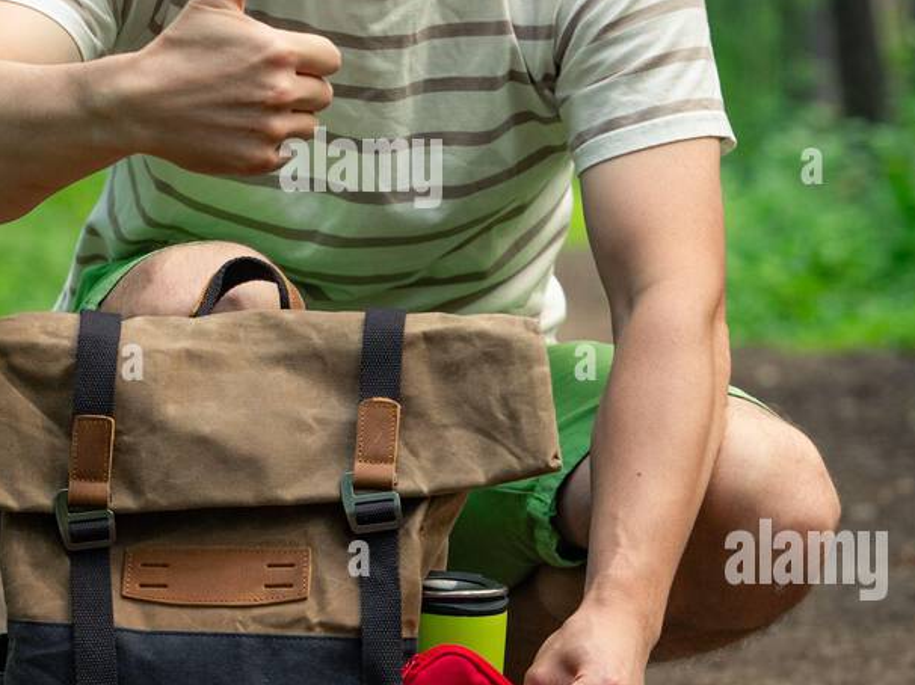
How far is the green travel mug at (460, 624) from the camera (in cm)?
248.6
